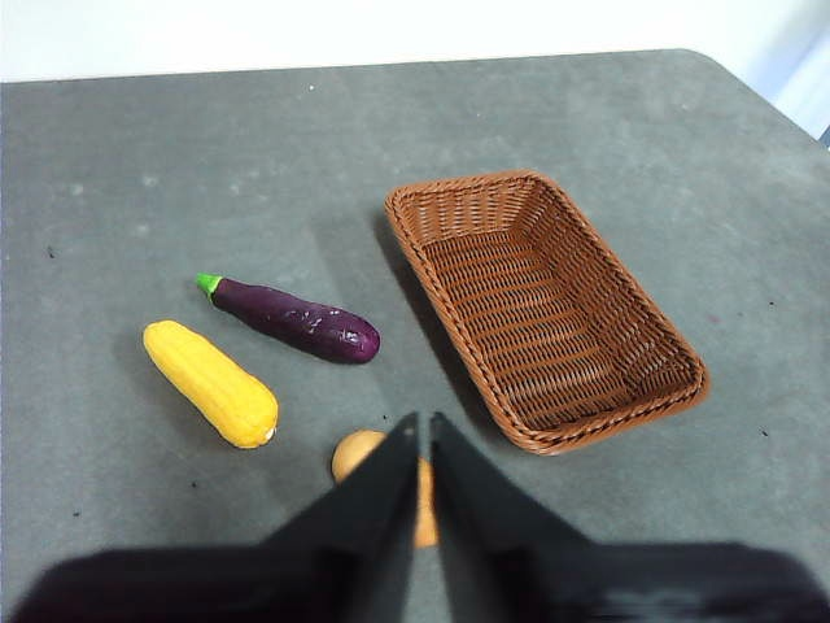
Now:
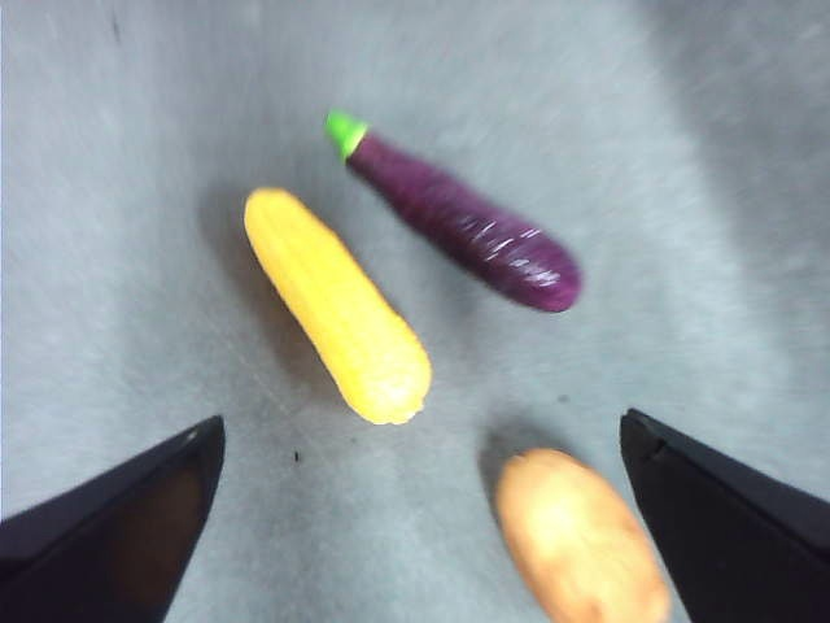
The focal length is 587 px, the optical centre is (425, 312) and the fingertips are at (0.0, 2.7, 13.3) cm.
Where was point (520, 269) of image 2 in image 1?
[333, 334]
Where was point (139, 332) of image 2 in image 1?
[76, 426]
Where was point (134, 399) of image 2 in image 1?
[75, 467]
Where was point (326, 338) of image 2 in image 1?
[202, 395]
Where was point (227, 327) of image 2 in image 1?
[137, 413]
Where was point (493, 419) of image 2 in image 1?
[333, 438]
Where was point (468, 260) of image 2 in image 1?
[300, 338]
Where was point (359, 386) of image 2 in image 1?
[227, 417]
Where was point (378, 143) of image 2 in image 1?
[230, 282]
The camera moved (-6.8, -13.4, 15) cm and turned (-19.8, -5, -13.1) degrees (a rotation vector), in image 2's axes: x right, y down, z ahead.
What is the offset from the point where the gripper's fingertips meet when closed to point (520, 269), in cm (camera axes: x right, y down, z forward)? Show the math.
Same point in image 1: (333, 334)
Lens distortion: small
With the camera's turn undone = (333, 334) rotated by (19.8, 5, 13.1) degrees = (403, 111)
Parallax in y = 111 − 269 = -158 px
Pixels from centre = 111 − 312 = -201 px
Depth = (focal length × move down − pixels from centre × move ahead) / parallax = (587 × (-13.4) − (-201) × 15) / (-158) = (-7865.8 − (-3015)) / (-158) = -4850.8 / (-158) = 30.7 cm
Right of the camera = (x − centre x) × depth / focal length = (520 − 425) × 30.7 / 587 = 5.0 cm
Down from the camera = (y − centre y) × depth / focal length = (269 − 312) × 30.7 / 587 = -2.2 cm
Offset = (right, down, depth) − fingertips = (5.0, -2.2, 30.7) − (0.0, 2.7, 13.3) = (5.0, -4.9, 17.4) cm
Between the fingers? no
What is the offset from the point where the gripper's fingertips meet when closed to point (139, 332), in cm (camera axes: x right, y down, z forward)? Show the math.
Same point in image 1: (76, 426)
Lens distortion: small
With the camera's turn undone = (76, 426) rotated by (19.8, 5, 13.1) degrees = (144, 148)
Parallax in y = 148 − 332 = -184 px
Pixels from centre = 148 − 312 = -164 px
Depth = (focal length × move down − pixels from centre × move ahead) / parallax = (587 × (-13.4) − (-164) × 15) / (-184) = (-7865.8 − (-2460)) / (-184) = -5405.8 / (-184) = 29.4 cm
Right of the camera = (x − centre x) × depth / focal length = (139 − 425) × 29.4 / 587 = -14.3 cm
Down from the camera = (y − centre y) × depth / focal length = (332 − 312) × 29.4 / 587 = 1.0 cm
Offset = (right, down, depth) − fingertips = (-14.3, 1.0, 29.4) − (0.0, 2.7, 13.3) = (-14.3, -1.7, 16.1) cm
Between the fingers? no
